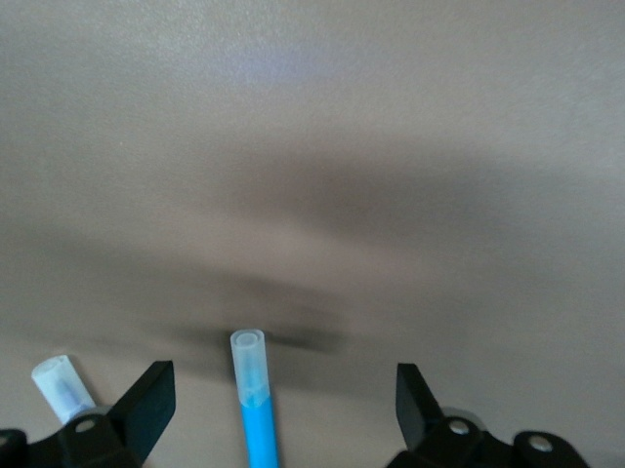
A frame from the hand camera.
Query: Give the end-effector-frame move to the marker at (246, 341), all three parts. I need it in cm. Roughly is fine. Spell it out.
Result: two centimetres to the left / one centimetre up / one centimetre forward
